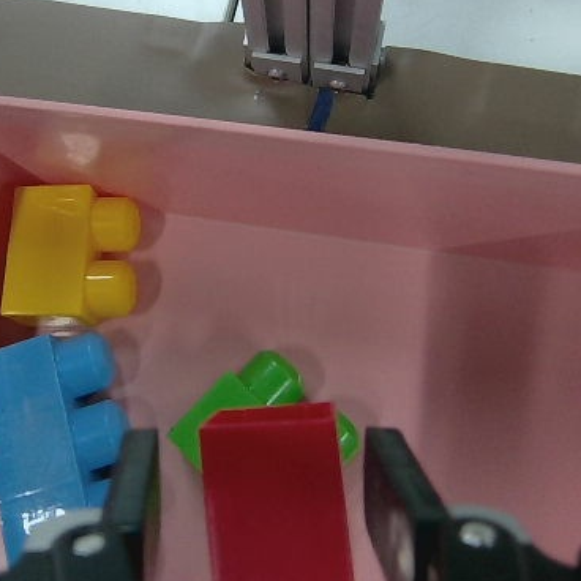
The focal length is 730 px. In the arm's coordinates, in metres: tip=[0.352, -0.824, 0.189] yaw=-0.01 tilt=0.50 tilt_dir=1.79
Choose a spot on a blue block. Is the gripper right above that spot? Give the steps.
Blue block: pixel (51, 439)
Spot straight below the gripper: (260, 471)
Error right in the picture ~ -0.100 m
Error up in the picture ~ 0.020 m
Picture right, in the arm's axes = (cos(yaw), sin(yaw)) = (cos(-0.01), sin(-0.01)) = (1.000, -0.010)
Picture up, in the arm's axes = (-sin(yaw), cos(yaw)) = (0.010, 1.000)
Move = error right * picture right + error up * picture up = -0.100 * (1.000, -0.010) + 0.020 * (0.010, 1.000) = (-0.100, 0.021) m
New position = tip + move = (0.352, -0.824) + (-0.100, 0.021) = (0.252, -0.803) m
Distance to move = sqrt((-0.100)**2 + 0.021**2) = 0.102 m
Lined up (within 0.02 m)? 0.102 >= 0.02, so no
